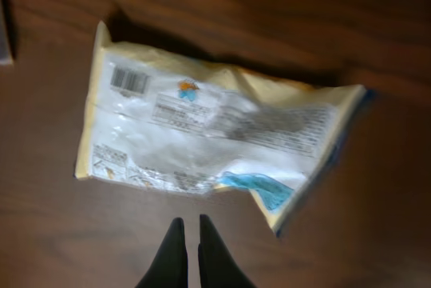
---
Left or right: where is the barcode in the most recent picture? left
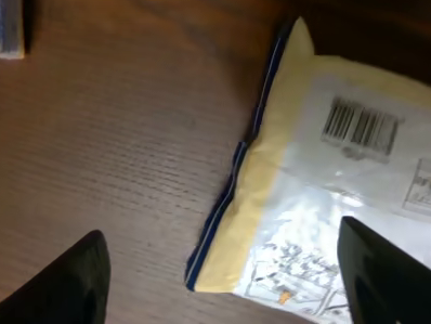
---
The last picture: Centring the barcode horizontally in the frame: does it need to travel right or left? left
